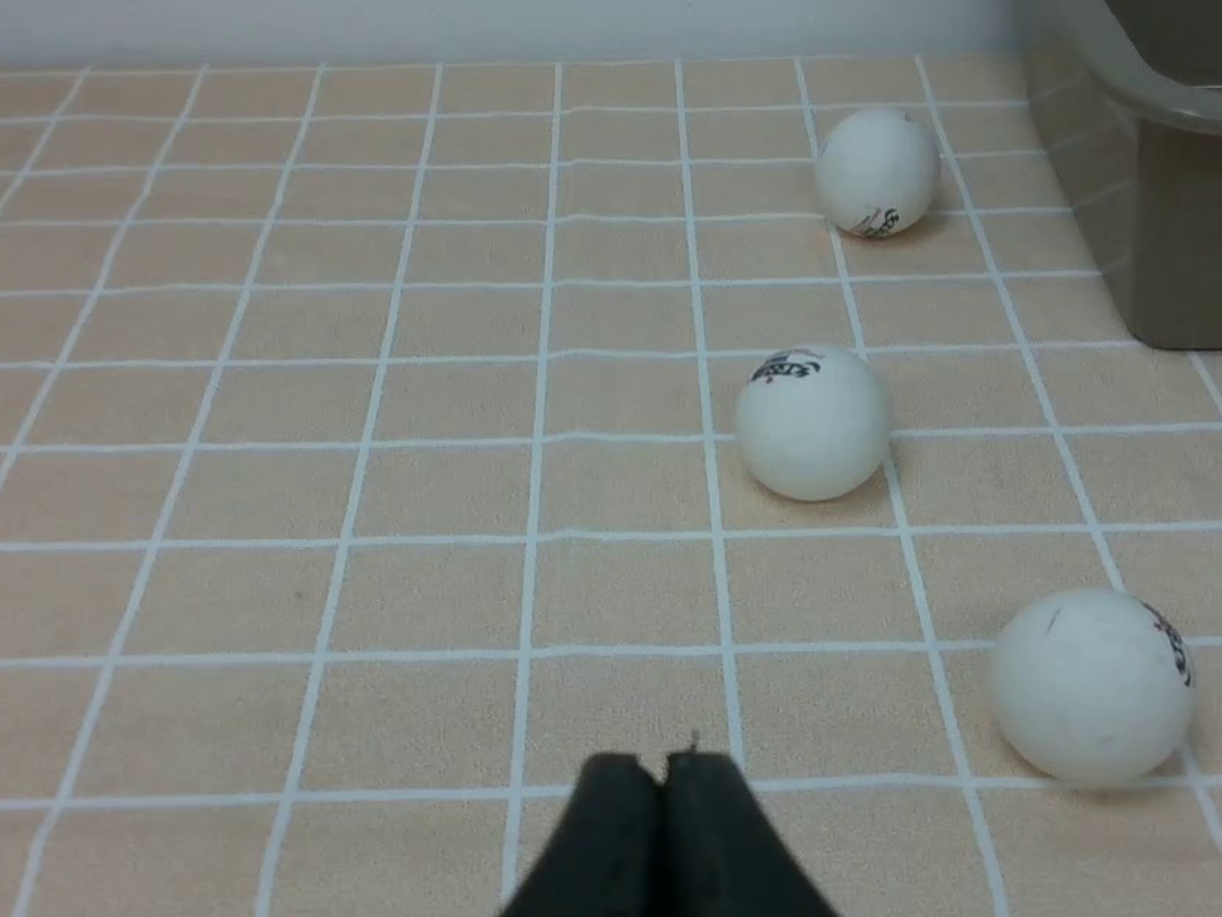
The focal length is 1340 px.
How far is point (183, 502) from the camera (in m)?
0.352
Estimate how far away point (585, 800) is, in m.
0.104
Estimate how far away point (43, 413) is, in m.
0.380
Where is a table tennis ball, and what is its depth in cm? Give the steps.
Position in the image: (1093, 676)
Edge pixels: (1069, 591), (1118, 785)
Apparent size = sqrt((1118 - 1069)**2 + (785 - 591)**2) = 200 px
Real size ~ 4.0 cm
Distance = focal length * real size / apparent size = 1340 * 4.0 / 200 = 26.8 cm
